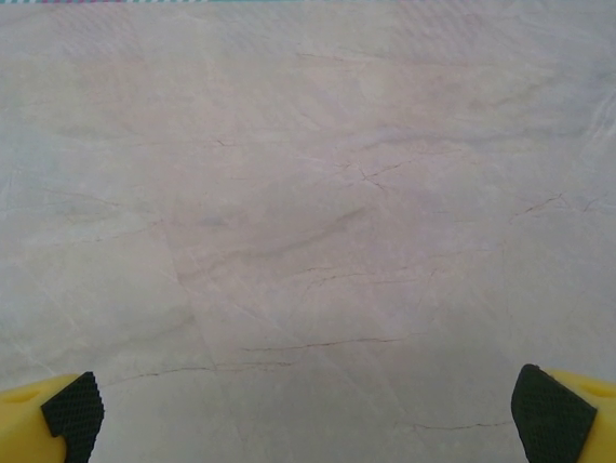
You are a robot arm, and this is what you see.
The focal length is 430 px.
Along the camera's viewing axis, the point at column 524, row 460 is 0.14 metres out.
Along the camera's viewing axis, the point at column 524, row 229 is 0.21 metres out.
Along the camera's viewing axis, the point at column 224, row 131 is 0.26 metres out.
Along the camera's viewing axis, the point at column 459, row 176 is 0.23 metres out.
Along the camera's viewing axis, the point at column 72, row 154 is 0.25 metres out.
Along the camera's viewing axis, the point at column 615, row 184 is 0.22 metres out.
